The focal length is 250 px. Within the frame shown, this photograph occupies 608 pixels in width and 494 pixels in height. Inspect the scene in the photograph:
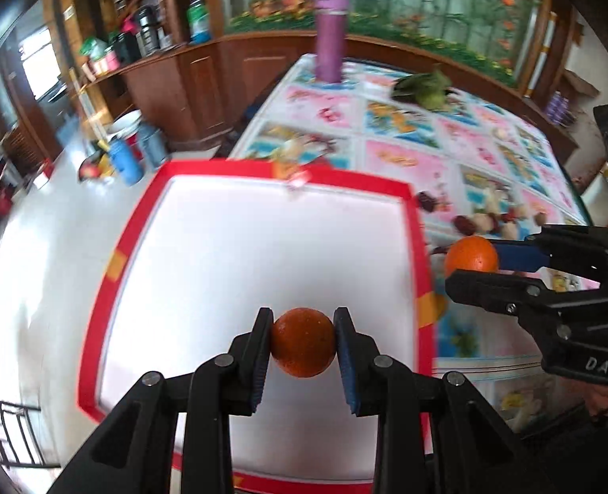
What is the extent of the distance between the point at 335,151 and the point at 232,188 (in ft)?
0.469

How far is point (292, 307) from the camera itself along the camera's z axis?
179 millimetres

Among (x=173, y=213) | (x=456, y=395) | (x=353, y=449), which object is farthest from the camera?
(x=173, y=213)

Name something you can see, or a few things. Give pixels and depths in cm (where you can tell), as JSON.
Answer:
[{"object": "red-rimmed tray", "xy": [233, 179], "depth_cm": 24.2}, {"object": "purple flask", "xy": [330, 36]}]

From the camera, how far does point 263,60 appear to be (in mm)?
1036

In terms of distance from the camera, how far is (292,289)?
186 millimetres

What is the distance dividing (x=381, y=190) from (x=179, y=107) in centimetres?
145.9

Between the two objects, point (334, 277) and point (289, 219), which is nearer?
point (334, 277)

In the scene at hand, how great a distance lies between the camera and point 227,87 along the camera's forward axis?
119.5 cm

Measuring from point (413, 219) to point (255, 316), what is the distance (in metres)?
0.161

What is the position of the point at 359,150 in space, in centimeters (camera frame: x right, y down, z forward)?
(7.3, -12.9, 30.2)

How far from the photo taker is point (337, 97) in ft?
1.272

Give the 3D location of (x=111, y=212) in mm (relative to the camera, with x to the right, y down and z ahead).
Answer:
(-1224, -229, 1196)

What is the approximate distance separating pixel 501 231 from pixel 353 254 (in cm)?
21.3

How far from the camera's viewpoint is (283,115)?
13.12 inches

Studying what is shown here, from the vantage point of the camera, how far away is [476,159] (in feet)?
1.041

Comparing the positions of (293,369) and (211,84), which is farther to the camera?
(211,84)

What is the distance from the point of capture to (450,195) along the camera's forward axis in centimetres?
26.8
